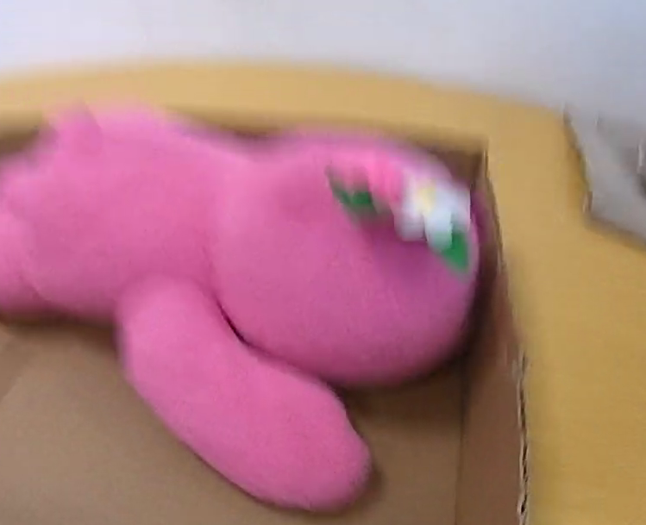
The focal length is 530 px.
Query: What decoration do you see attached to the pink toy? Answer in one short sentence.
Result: It has pink and white flowers with green leaves.
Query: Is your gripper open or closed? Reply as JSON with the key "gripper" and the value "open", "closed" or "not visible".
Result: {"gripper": "not visible"}
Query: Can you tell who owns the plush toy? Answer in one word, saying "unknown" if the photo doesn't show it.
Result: Unknown
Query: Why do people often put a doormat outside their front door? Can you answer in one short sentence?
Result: People use a doormat to wipe dirt off their shoes before going inside.
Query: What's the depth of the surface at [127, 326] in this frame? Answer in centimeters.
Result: 25.5
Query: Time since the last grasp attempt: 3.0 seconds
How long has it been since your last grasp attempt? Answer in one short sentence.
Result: It has been 3.0 seconds since my last grasp attempt.
